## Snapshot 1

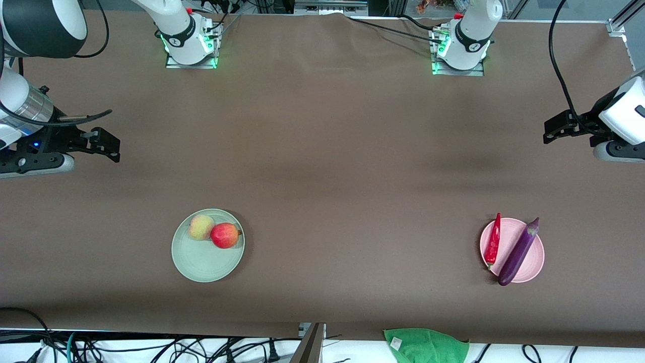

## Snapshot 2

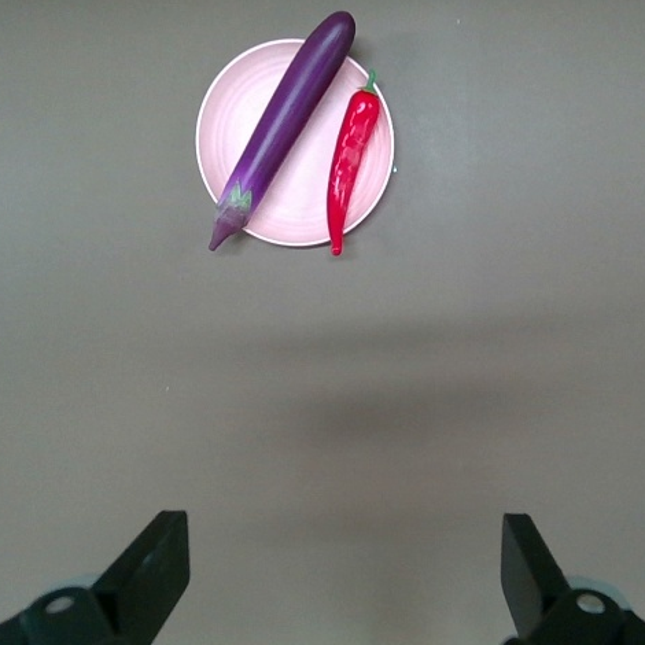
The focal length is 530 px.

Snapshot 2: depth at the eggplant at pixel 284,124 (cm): 50.1
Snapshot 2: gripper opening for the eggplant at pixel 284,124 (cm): 3.7
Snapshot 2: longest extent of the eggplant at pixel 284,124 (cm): 24.9
